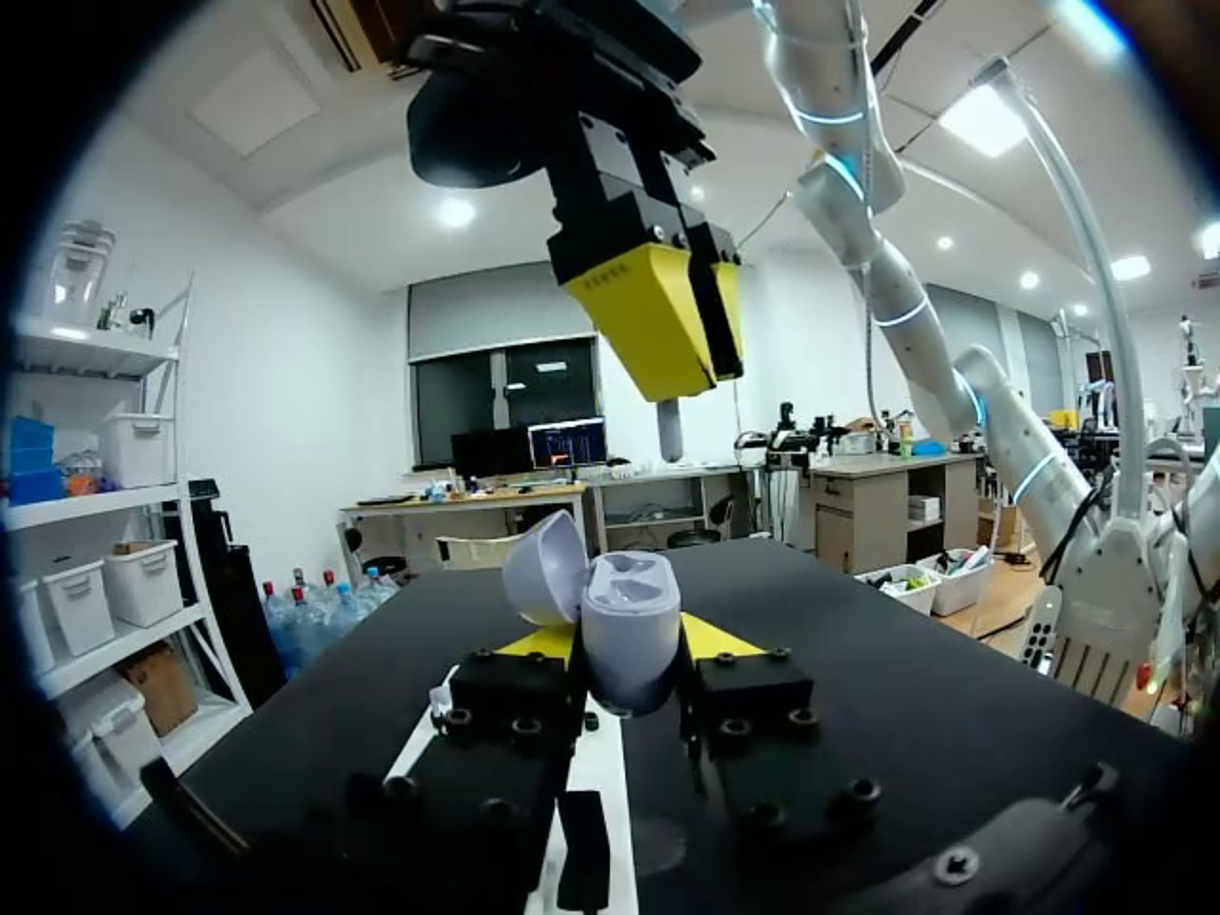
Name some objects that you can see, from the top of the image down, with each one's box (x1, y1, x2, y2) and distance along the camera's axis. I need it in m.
computer monitor: [528, 417, 606, 469]; 2.650 m
computer monitor: [452, 425, 534, 478]; 2.583 m
wooden desk: [337, 482, 587, 581]; 2.198 m
white storage bin: [856, 564, 942, 616]; 1.252 m

